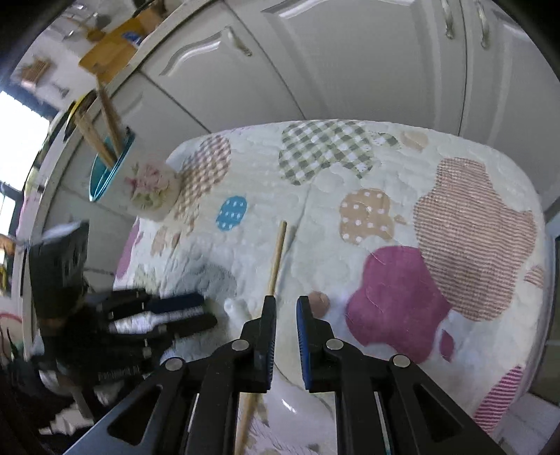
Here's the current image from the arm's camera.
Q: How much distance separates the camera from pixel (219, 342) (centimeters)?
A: approximately 18.5cm
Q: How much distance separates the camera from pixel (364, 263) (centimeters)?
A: approximately 15.0cm
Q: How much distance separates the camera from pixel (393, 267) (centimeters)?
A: approximately 13.9cm
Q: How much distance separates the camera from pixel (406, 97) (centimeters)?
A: approximately 34.3cm
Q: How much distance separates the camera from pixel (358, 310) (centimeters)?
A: approximately 14.2cm
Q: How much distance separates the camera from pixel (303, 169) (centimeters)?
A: approximately 20.1cm
